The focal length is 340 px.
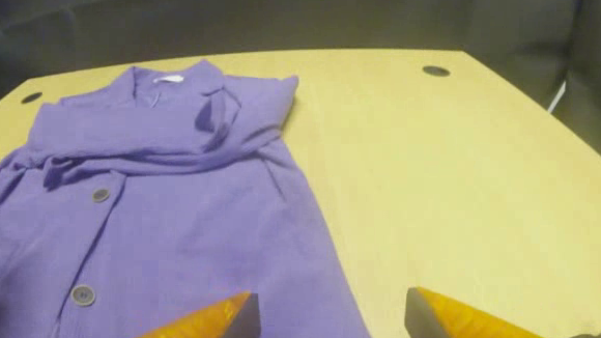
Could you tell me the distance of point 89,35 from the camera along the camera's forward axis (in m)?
0.622

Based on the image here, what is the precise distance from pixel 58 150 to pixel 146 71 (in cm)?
26.9

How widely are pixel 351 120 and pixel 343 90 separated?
0.101 metres

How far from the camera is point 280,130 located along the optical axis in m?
0.413

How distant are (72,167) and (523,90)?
0.906 meters

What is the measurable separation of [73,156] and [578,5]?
103.0 centimetres

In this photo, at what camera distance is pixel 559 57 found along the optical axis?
1.866 feet

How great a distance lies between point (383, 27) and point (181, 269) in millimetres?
640

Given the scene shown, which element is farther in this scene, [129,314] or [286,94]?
[286,94]

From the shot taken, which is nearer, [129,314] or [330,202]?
[129,314]

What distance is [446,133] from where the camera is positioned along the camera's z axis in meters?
0.392

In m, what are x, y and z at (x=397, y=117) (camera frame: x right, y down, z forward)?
(0.129, -0.077, 0.426)

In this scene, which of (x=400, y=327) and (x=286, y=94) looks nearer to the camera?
(x=400, y=327)

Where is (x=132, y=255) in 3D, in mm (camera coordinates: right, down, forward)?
(-149, 88, 259)

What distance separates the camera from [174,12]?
60.4 cm

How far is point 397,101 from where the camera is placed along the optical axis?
46.5cm

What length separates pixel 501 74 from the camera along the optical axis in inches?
25.63

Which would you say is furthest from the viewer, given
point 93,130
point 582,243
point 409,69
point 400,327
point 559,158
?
point 409,69

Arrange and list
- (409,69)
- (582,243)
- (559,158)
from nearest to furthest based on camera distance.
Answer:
(582,243)
(559,158)
(409,69)

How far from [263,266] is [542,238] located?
25.1cm

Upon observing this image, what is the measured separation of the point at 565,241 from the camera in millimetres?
236

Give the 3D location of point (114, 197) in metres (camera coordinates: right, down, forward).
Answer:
(-0.197, 0.037, 0.313)

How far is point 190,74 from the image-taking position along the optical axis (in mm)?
555
